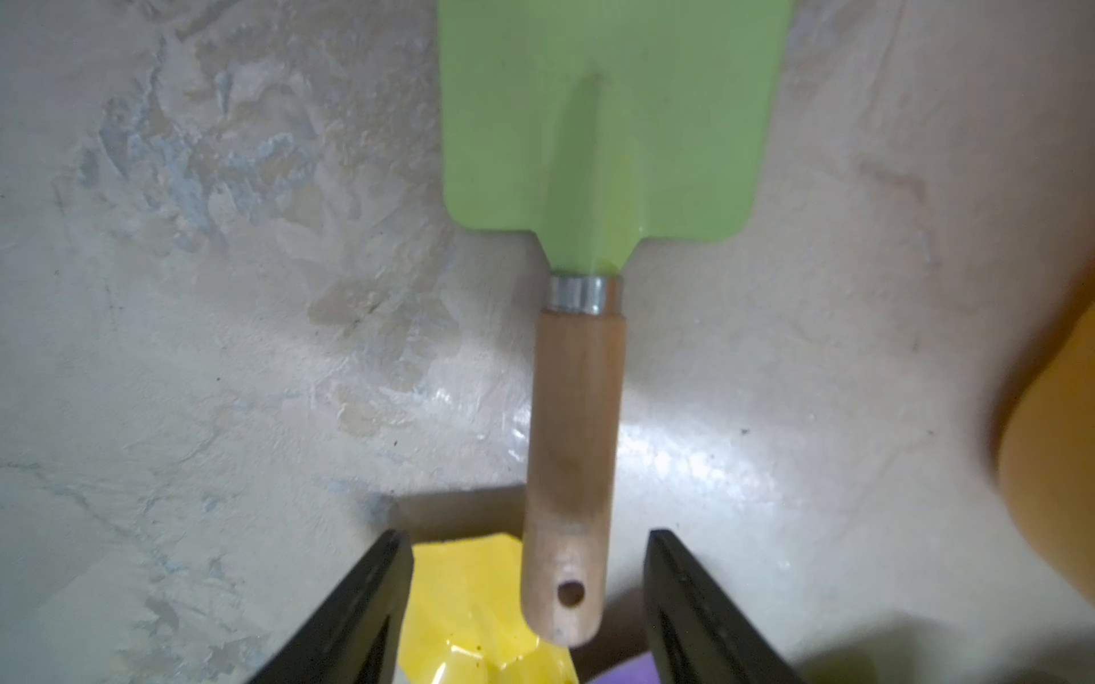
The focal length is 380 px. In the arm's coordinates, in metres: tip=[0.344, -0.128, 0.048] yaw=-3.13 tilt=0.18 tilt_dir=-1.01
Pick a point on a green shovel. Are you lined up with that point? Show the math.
Green shovel: at (598, 118)
Spot straight below the gripper: (538, 467)
Gap right in the image ~ 0.014 m
Gap up in the image ~ 0.094 m
Image right, in the arm's axes = (cos(yaw), sin(yaw)) = (cos(-3.13), sin(-3.13)) = (-1.000, -0.012)
Image up, in the arm's axes = (-sin(yaw), cos(yaw)) = (0.012, -1.000)
Move = gap right * image right + gap up * image up = 0.014 * (-1.000, -0.012) + 0.094 * (0.012, -1.000) = (-0.013, -0.094) m
Target = tip + move = (0.344, -0.128) + (-0.013, -0.094) = (0.331, -0.222) m
Length of the move = sqrt((-0.013)**2 + (-0.094)**2) = 0.095 m
Lined up (within 0.02 m)? 0.095 >= 0.02, so no
